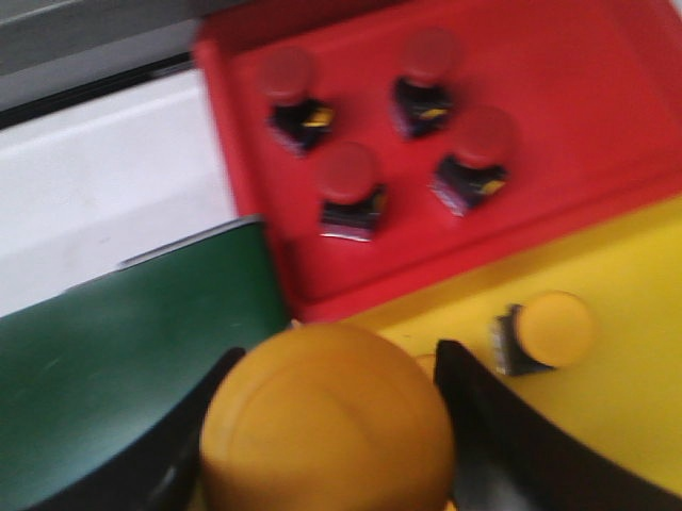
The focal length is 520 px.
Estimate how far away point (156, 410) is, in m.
0.267
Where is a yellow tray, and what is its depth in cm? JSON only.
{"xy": [616, 401], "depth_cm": 31.9}
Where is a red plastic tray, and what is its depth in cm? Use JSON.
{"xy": [586, 71], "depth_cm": 39.1}
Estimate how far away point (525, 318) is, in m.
0.264
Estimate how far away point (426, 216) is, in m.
0.361
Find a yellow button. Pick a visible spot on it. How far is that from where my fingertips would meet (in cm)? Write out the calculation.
Where the fingertips would meet: at (351, 387), depth: about 11.7 cm
Yellow button: at (555, 324), depth: about 26.2 cm
Forward = object depth - fingertip depth = 26.2 - 11.7 = 14.5 cm
Right of the fingertips: about 10.5 cm
Down from the fingertips: about 0.8 cm
Straight-line distance = sqrt(forward^2 + right^2 + down^2) = sqrt(14.5^2 + 10.5^2 + 0.8^2) = 17.9 cm
